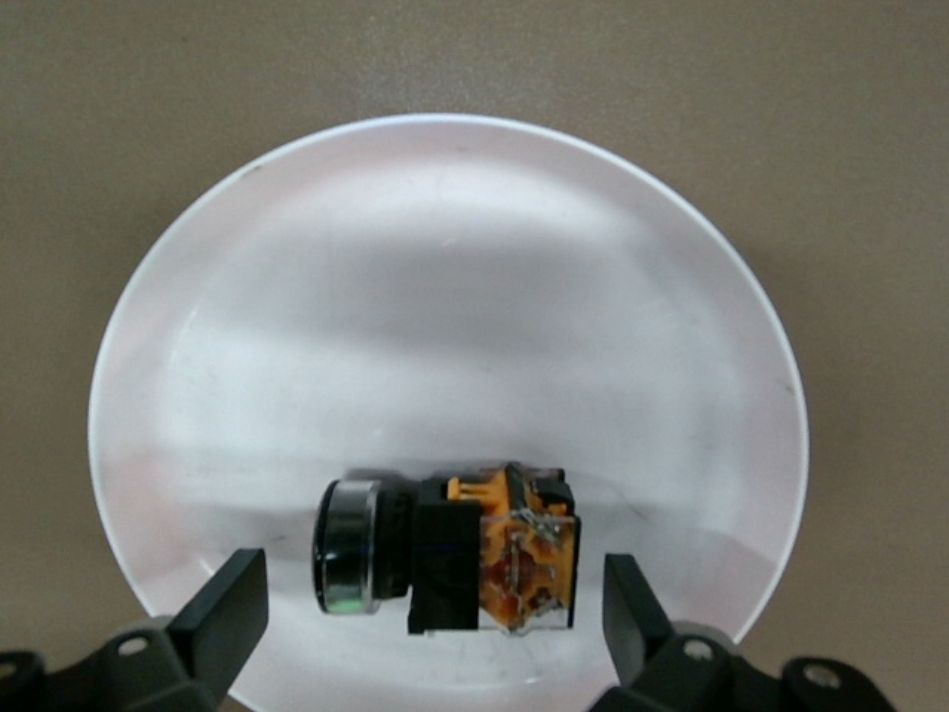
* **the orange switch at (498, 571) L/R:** Right
